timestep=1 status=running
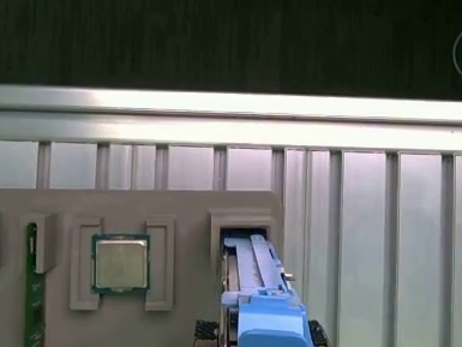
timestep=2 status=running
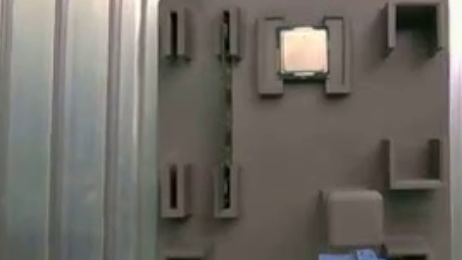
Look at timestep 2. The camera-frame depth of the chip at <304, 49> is 18.6 inches.
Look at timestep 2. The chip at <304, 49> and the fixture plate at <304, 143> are 2.6 inches apart.
